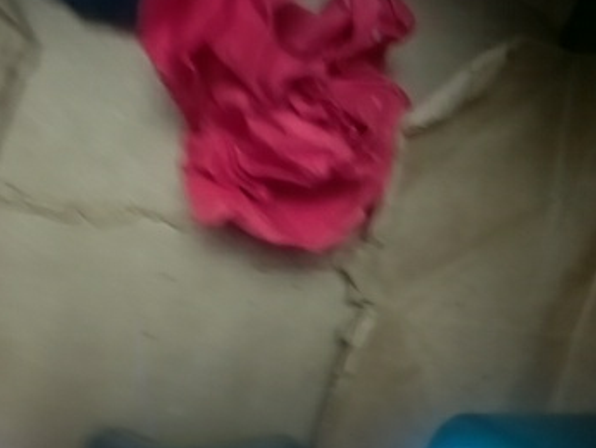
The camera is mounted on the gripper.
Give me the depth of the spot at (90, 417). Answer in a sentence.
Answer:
The spot at (90, 417) is at a depth of 13.8 centimeters.
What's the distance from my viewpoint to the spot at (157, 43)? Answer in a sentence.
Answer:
The spot at (157, 43) lies at roughly 11.6 centimeters from the camera.
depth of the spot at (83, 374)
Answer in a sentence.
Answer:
Judging by eye, the spot at (83, 374) is 13.9 centimeters from the camera.
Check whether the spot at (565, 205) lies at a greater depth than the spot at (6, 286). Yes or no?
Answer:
Yes.
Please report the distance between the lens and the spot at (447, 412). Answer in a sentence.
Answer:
The distance from the camera to the spot at (447, 412) is 15.8 centimeters.
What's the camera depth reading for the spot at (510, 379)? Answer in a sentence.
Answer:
The distance between the lens and the spot at (510, 379) is 16.2 centimeters.
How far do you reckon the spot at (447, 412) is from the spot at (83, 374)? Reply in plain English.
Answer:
Straight-line distance, the spot at (447, 412) to the spot at (83, 374): 9.8 centimeters.
